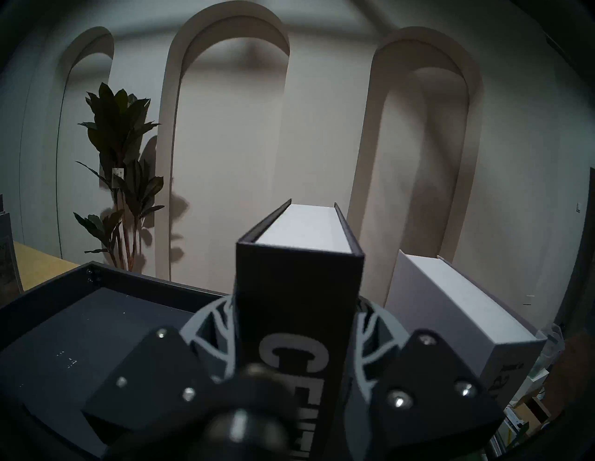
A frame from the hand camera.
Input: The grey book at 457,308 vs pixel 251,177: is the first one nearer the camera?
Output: yes
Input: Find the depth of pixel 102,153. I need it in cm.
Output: ~121.5 cm
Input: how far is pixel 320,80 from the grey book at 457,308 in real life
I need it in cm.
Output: ~146.1 cm
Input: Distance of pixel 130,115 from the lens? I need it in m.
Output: ~1.148 m
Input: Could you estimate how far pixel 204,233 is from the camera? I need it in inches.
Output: ~67.0 in
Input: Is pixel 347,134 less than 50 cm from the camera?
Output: no
